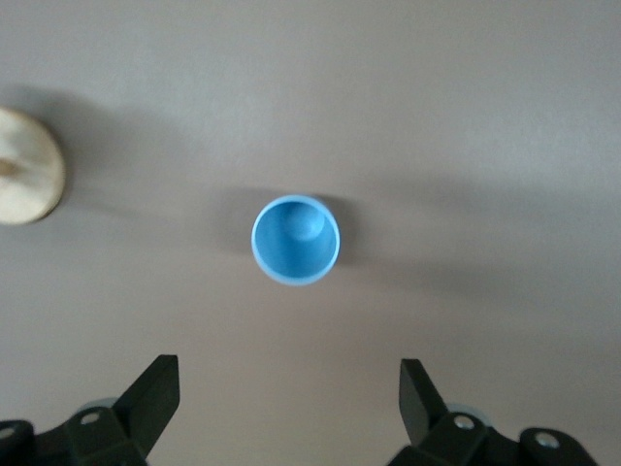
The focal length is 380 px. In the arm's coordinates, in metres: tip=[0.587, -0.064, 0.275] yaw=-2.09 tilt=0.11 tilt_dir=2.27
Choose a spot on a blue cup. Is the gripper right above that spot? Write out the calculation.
Blue cup: at (296, 237)
Going straight down, the gripper lands at: (312, 252)
Offset right in the image ≈ -0.020 m
Offset up in the image ≈ 0.009 m
Image right, in the arm's axes = (cos(yaw), sin(yaw)) = (cos(-2.09), sin(-2.09)) = (-0.496, -0.868)
Image up, in the arm's axes = (-sin(yaw), cos(yaw)) = (0.868, -0.496)
Move = offset right × image right + offset up × image up = -0.020 × (-0.496, -0.868) + 0.009 × (0.868, -0.496) = (0.018, 0.013) m
Goal = tip + move = (0.587, -0.064) + (0.018, 0.013) = (0.605, -0.051) m
Distance to move = √(0.018² + 0.013²) = 0.022 m
Lined up (within 0.02 m)? 0.022 ≥ 0.02, so no
